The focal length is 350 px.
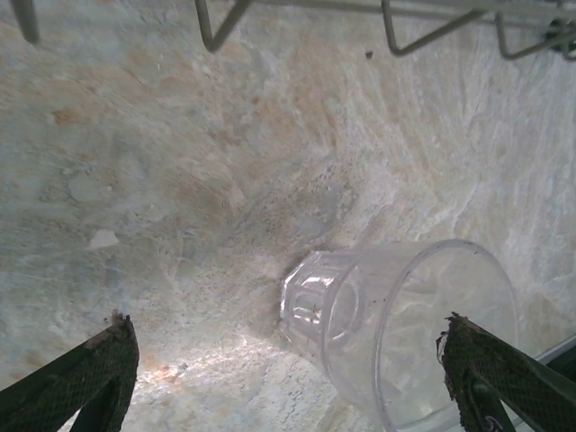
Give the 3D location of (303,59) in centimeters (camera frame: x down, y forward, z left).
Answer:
(-9.3, 20.8, -1.0)

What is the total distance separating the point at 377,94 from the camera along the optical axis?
0.769ft

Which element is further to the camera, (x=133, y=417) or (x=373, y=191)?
(x=373, y=191)

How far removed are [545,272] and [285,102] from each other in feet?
0.97

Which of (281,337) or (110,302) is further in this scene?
(281,337)

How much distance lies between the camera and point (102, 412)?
8.1 centimetres

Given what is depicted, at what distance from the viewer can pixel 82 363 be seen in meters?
0.07

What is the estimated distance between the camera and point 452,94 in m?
0.27

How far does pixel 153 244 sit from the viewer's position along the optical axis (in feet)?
0.55

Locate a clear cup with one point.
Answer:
(387,314)

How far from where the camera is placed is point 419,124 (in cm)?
25.2

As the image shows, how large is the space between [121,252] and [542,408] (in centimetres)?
15.7

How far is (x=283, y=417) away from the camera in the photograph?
0.644 feet

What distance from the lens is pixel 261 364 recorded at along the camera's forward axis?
19.1cm

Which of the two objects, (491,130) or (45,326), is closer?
(45,326)

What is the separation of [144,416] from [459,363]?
5.66 inches

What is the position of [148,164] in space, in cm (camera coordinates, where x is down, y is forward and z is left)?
(-2.5, 16.6, 6.5)

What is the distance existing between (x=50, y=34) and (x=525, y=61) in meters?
0.37
